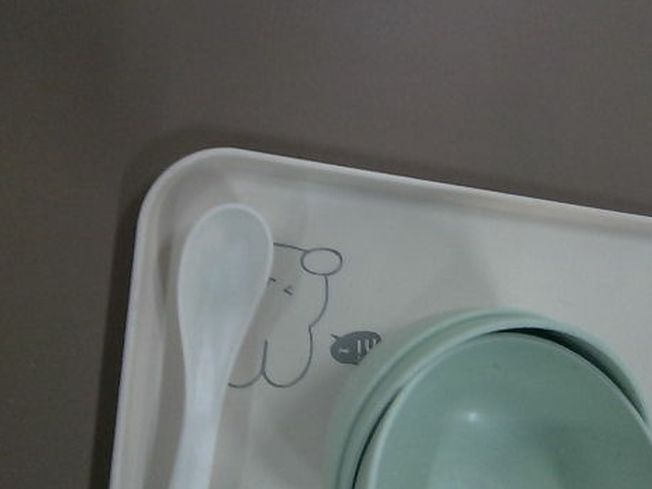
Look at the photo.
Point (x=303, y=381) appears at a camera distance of 295 mm.
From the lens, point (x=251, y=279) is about 268 mm away.
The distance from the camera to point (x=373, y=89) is 290 mm.
